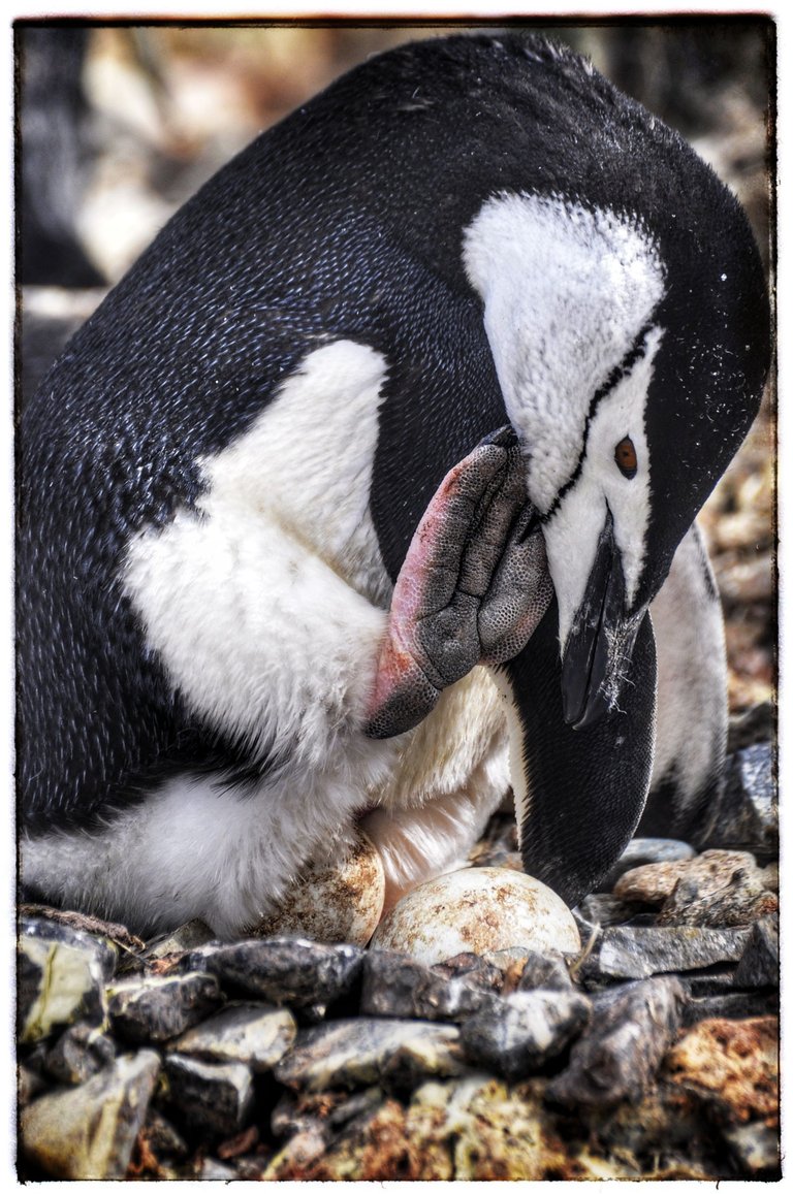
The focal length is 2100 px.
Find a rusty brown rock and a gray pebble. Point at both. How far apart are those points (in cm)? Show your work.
Rusty brown rock: at (731, 1067), depth ~ 65.6 cm
Gray pebble: at (355, 1050), depth ~ 64.8 cm
Difference across the image ~ 11.8 cm
Depth difference = 65.6 - 64.8 = 0.8 cm
Distance = sqrt(difference across the image**2 + depth difference**2) = sqrt(11.8**2 + 0.8**2) = 11.8 cm
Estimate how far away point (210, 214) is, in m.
0.765
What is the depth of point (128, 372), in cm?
74.3
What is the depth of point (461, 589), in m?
0.723
